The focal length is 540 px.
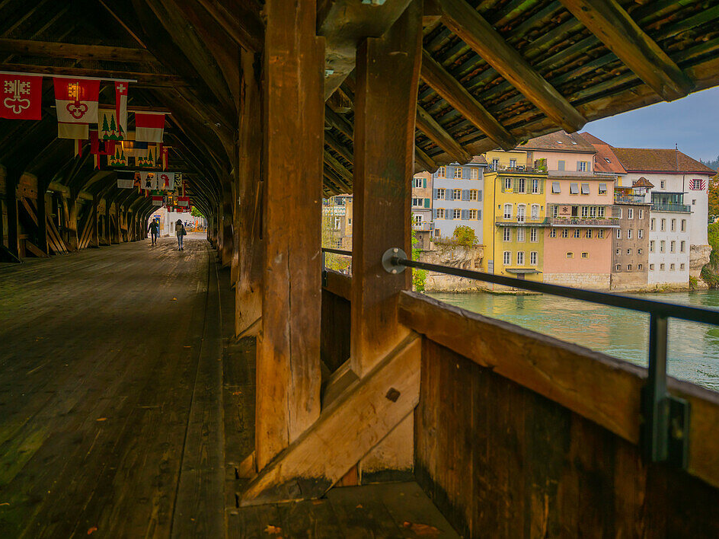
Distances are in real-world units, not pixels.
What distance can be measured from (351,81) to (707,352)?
2027cm

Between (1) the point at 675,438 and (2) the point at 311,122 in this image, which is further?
(2) the point at 311,122

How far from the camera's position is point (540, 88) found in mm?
2396

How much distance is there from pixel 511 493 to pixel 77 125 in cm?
1091

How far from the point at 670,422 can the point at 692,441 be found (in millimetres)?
55

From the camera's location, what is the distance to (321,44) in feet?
7.92

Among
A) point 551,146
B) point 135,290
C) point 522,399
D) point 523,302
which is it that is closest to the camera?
point 522,399

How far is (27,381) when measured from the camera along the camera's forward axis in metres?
4.22

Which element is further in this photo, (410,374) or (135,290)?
(135,290)

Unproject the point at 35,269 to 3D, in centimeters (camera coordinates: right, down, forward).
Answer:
(-794, 1, 1342)

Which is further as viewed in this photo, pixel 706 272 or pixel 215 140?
pixel 706 272

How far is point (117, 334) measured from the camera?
19.8 feet

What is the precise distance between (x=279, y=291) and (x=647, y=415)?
168 cm

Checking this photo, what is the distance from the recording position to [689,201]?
145 ft

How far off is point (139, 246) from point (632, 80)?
1173 inches

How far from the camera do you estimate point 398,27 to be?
2.47 metres

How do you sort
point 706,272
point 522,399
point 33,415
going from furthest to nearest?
point 706,272 → point 33,415 → point 522,399

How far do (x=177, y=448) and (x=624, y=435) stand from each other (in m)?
2.50

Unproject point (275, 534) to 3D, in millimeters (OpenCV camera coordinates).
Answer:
(-339, 1070, 2184)

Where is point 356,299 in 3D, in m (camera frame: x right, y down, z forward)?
(-0.02, 0.15, 2.64)

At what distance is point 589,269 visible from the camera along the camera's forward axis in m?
45.0

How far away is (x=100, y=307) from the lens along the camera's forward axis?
794 centimetres

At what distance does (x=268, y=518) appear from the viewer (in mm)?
2320
